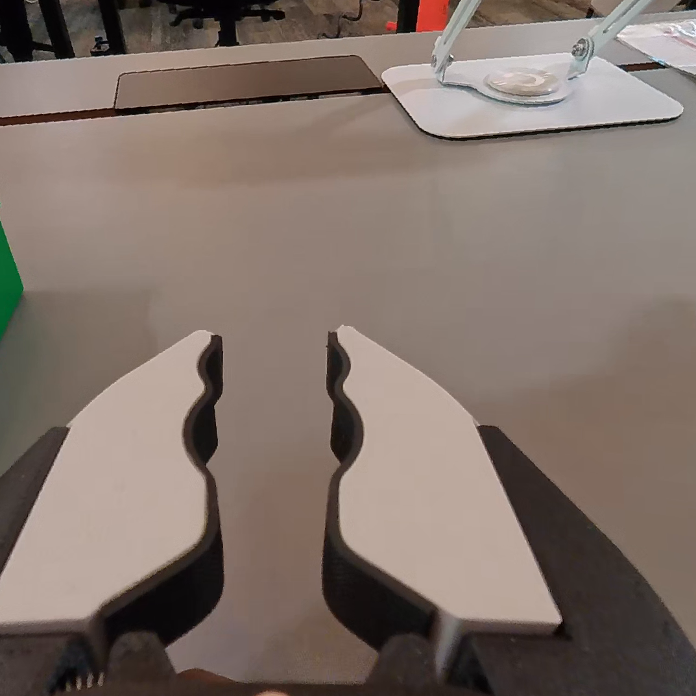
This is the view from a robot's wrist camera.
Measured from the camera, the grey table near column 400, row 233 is 34.0 cm away.
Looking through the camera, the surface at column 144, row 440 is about 8.5 cm away.
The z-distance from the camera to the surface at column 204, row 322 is 26.9 cm.
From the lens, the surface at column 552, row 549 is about 7.5 cm away.
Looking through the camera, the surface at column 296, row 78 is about 53.3 cm away.
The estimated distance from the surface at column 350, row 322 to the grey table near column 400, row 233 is 9.1 cm.
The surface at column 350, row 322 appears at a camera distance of 27.7 cm.
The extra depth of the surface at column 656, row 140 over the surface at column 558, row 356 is 18.2 cm.
